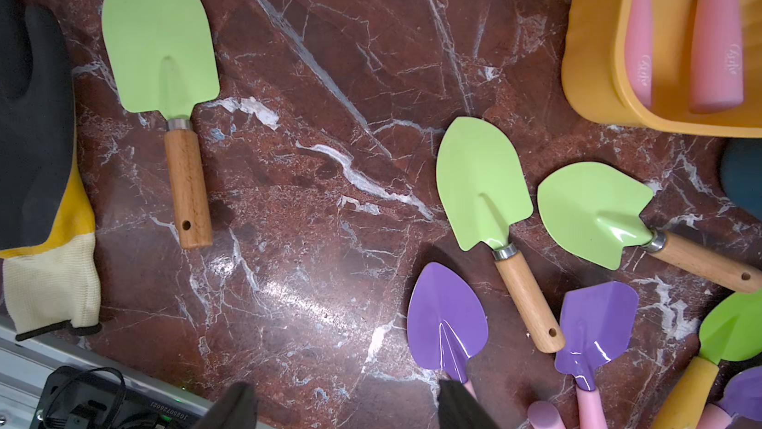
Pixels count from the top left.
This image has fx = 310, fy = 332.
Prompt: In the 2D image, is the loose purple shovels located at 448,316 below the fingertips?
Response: no

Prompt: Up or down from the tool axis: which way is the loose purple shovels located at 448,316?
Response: down

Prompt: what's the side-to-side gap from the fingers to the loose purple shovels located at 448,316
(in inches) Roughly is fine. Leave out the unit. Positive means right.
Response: +4

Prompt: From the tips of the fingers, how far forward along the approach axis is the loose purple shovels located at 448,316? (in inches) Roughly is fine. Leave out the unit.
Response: 6

